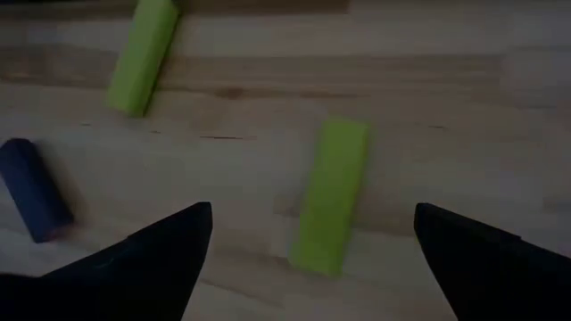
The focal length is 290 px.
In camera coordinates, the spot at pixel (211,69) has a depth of 18.2 centimeters.
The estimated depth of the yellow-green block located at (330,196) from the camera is 14.0 centimeters.
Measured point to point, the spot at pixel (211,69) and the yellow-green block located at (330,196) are 11.0 centimeters apart.
